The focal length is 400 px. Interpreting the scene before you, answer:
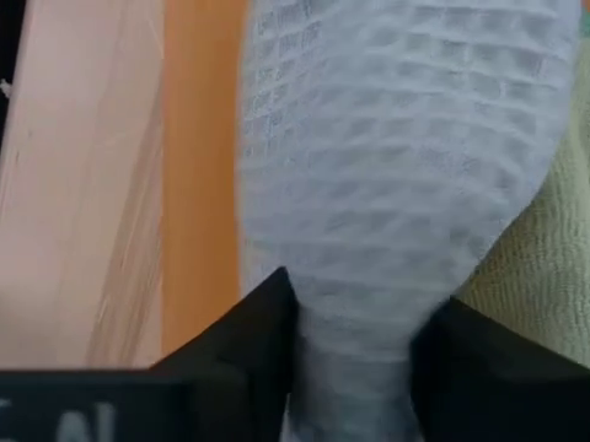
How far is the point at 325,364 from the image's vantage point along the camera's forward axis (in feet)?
0.270

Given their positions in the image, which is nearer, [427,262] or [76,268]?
[427,262]

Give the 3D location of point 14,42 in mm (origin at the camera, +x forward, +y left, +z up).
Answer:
(181, 124, 79)

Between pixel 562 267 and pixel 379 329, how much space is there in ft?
0.227

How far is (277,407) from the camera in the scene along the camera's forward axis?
7.4cm

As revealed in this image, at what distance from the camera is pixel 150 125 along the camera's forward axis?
177 millimetres

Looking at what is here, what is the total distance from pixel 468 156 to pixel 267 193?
0.148 feet

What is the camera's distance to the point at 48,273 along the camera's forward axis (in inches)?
7.80

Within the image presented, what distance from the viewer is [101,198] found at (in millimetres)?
186

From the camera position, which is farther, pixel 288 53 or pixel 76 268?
pixel 76 268

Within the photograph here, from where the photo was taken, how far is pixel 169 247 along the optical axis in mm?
181

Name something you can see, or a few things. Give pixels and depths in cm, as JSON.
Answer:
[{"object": "pale grey towel", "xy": [397, 160], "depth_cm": 7.5}, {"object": "orange-brown basket", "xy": [196, 184], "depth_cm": 17.1}]

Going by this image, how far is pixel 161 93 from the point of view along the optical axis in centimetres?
17.0

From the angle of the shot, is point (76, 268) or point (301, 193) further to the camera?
point (76, 268)

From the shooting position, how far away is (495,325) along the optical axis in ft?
0.232

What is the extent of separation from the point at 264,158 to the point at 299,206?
19mm

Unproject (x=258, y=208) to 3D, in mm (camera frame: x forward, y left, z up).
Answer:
(99, 9, 3)

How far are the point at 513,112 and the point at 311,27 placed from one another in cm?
4.5
